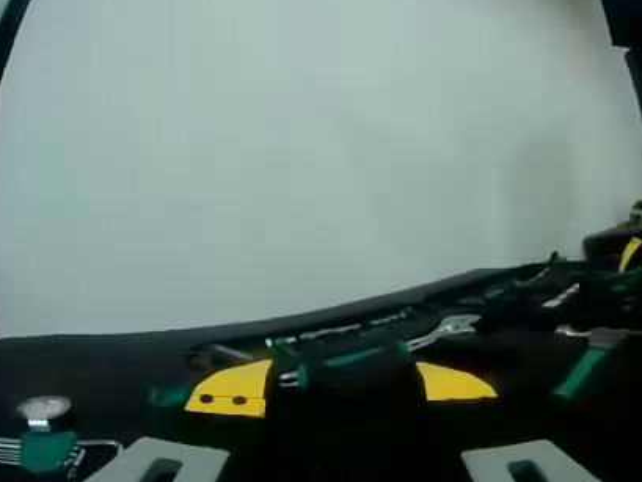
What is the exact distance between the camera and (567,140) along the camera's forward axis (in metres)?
1.046

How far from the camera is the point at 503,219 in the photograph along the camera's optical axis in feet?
2.896

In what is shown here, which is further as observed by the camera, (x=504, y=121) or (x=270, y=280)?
(x=504, y=121)

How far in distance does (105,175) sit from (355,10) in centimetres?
73.3

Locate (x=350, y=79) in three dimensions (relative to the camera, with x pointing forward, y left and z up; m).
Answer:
(0.720, -0.066, 0.381)

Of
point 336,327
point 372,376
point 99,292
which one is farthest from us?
point 99,292

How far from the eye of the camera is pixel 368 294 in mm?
717

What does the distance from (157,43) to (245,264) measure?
0.510 metres

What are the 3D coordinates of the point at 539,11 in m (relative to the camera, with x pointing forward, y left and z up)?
(1.080, -1.062, 1.124)

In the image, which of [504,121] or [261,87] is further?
[504,121]

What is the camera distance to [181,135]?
1.907 feet

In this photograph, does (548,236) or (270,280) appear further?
(548,236)

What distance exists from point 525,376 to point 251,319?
0.536 m

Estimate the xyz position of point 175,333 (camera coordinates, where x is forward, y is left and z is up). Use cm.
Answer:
(51.6, 25.1, -16.0)

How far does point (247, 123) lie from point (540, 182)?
970mm

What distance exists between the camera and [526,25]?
1019 mm

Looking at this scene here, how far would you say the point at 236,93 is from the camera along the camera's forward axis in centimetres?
62.2

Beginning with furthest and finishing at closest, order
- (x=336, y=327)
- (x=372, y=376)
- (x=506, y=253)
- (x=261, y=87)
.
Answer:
(x=506, y=253) > (x=261, y=87) > (x=336, y=327) > (x=372, y=376)

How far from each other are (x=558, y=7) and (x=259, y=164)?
1.946 m

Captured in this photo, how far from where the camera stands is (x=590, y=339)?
168 millimetres

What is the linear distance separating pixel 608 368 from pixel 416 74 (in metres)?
0.852

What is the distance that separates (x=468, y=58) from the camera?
2.849 ft

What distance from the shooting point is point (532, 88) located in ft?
3.221
